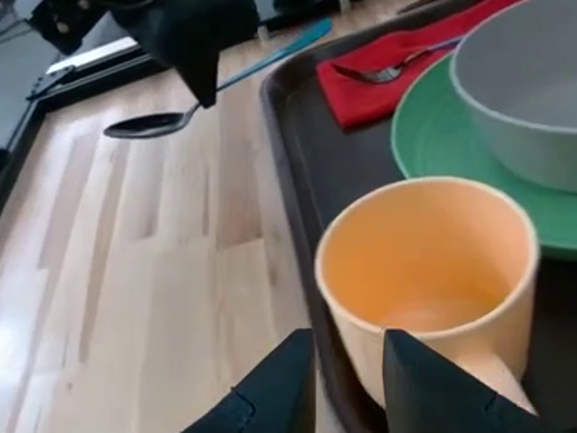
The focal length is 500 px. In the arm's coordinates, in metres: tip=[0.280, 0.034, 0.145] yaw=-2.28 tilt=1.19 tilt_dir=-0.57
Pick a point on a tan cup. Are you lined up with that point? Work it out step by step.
Tan cup: pixel (428, 250)
Spot straight below the gripper: below the image
Error right in the image ≈ 0.021 m
Error up in the image ≈ 0.121 m
Image right, in the arm's axes = (cos(yaw), sin(yaw)) = (cos(-2.28), sin(-2.28)) = (-0.651, -0.759)
Image up, in the arm's axes = (-sin(yaw), cos(yaw)) = (0.759, -0.651)
Move = error right × image right + error up × image up = 0.021 × (-0.651, -0.759) + 0.121 × (0.759, -0.651) = (0.078, -0.095) m
Goal = tip + move = (0.280, 0.034) + (0.078, -0.095) = (0.358, -0.061) m
Length of the move = √(0.078² + (-0.095)²) = 0.123 m
Lined up (within 0.02 m)? 0.123 ≥ 0.02, so no
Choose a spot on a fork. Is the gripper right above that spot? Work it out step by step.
Fork: pixel (374, 77)
Spot straight below the gripper: below the image
Error right in the image ≈ 0.013 m
Error up in the image ≈ 0.395 m
Image right, in the arm's axes = (cos(yaw), sin(yaw)) = (cos(-2.28), sin(-2.28)) = (-0.651, -0.759)
Image up, in the arm's axes = (-sin(yaw), cos(yaw)) = (0.759, -0.651)
Move = error right × image right + error up × image up = 0.013 × (-0.651, -0.759) + 0.395 × (0.759, -0.651) = (0.291, -0.267) m
Goal = tip + move = (0.280, 0.034) + (0.291, -0.267) = (0.571, -0.233) m
Length of the move = √(0.291² + (-0.267)²) = 0.395 m
Lined up (within 0.02 m)? 0.395 ≥ 0.02, so no
